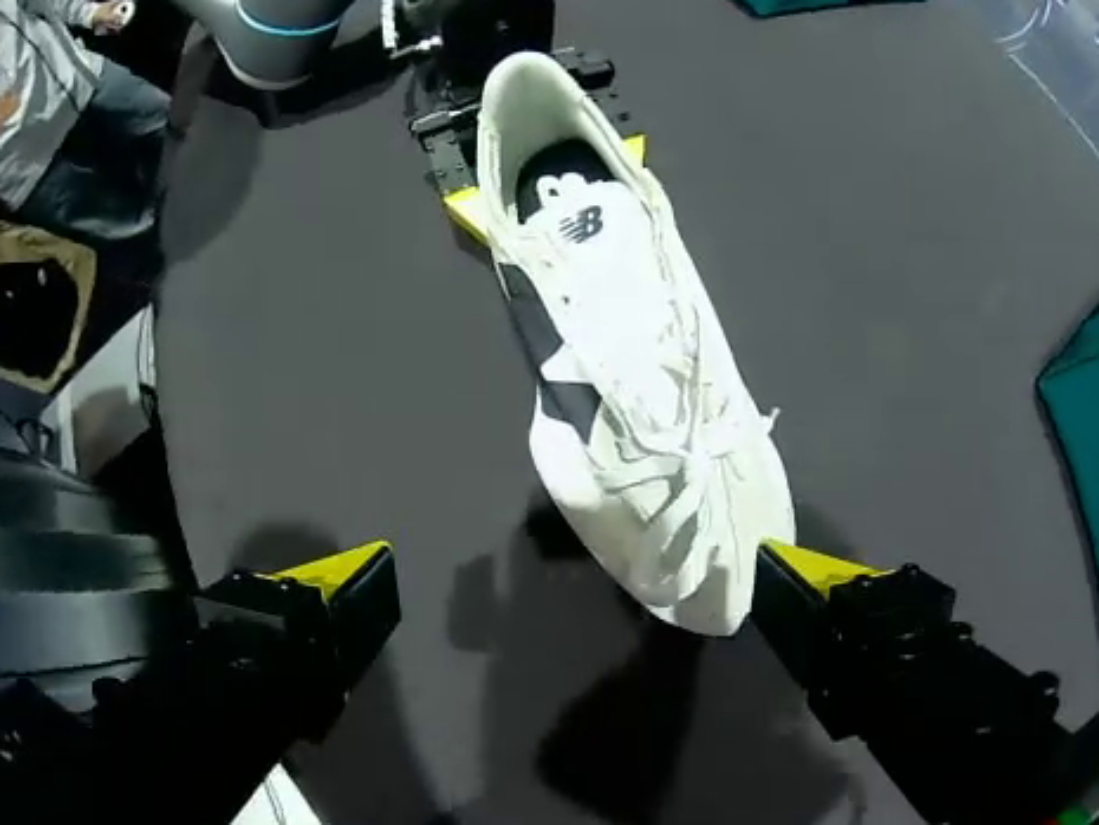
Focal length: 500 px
Q1. teleop here, will the shoe at pixel column 655, row 459 fit between the pads at 3 centimeters open? Format: JSON
A1. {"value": false}

